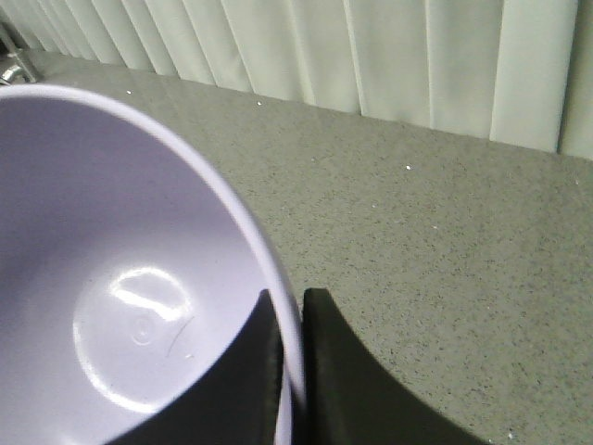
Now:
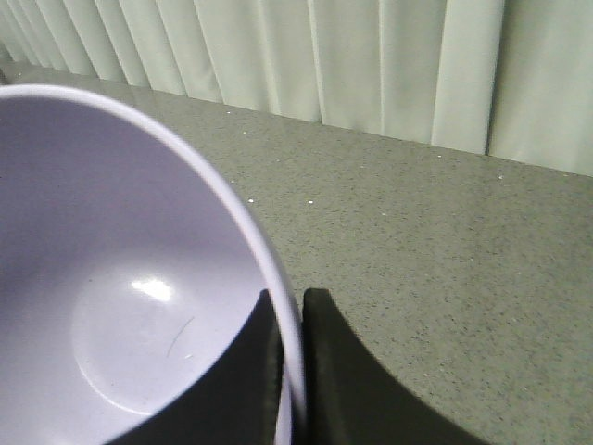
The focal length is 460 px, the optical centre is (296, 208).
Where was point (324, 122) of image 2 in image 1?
[364, 114]
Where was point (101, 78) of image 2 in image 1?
[130, 67]
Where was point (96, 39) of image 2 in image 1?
[122, 26]
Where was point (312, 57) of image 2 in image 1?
[350, 42]
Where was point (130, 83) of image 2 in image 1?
[158, 73]
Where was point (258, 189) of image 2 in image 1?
[290, 194]
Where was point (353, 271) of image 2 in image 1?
[399, 298]
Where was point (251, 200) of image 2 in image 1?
[284, 208]
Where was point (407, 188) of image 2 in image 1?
[461, 195]
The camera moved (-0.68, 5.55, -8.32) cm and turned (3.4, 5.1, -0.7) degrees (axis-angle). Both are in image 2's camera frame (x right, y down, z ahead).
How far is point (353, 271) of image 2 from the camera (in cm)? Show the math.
Same point in image 1: (399, 298)
Lens distortion: small
Corrected for the turn = (399, 298) rotated by (-3.4, -5.1, 0.7) degrees = (357, 326)
Disparity in y = 326 − 271 = 55 px
Pixels from centre = 326 − 208 = 118 px
Depth = (focal length × move down − pixels from centre × move ahead) / disparity = (460 × 5.55 − 118 × (-8.32)) / 55 = (2553 − (-981.76)) / 55 = 3534.76 / 55 = 64.3 cm
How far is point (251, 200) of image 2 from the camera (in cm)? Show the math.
Same point in image 1: (284, 208)
Lens distortion: small
Corrected for the turn = (284, 208) rotated by (-3.4, -5.1, 0.7) degrees = (243, 235)
Disparity in y = 235 − 200 = 35 px
Pixels from centre = 235 − 208 = 27 px
Depth = (focal length × move down − pixels from centre × move ahead) / disparity = (460 × 5.55 − 27 × (-8.32)) / 35 = (2553 − (-224.64)) / 35 = 2777.64 / 35 = 79.4 cm
